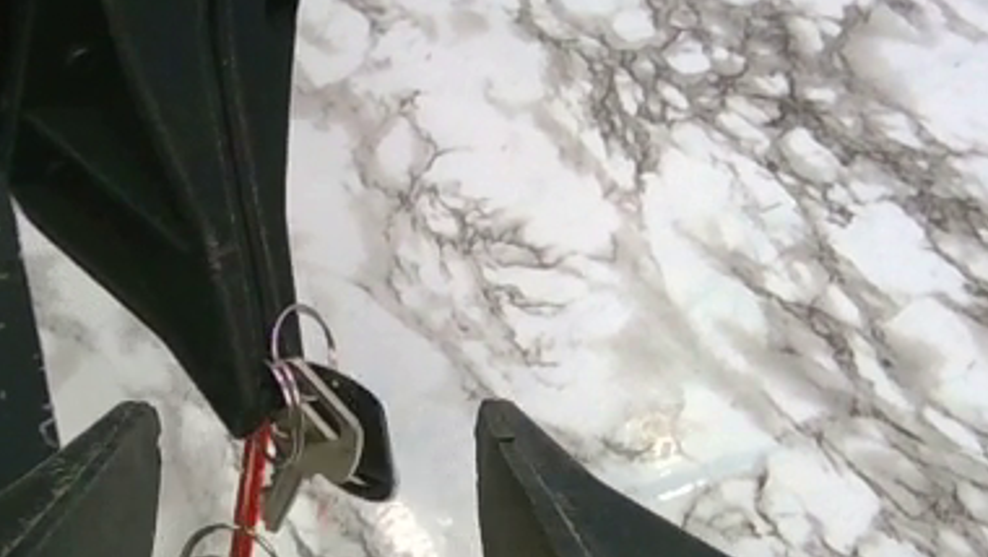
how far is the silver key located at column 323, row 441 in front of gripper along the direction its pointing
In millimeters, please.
Around 24 mm
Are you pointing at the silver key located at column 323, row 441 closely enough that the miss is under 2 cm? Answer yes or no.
No
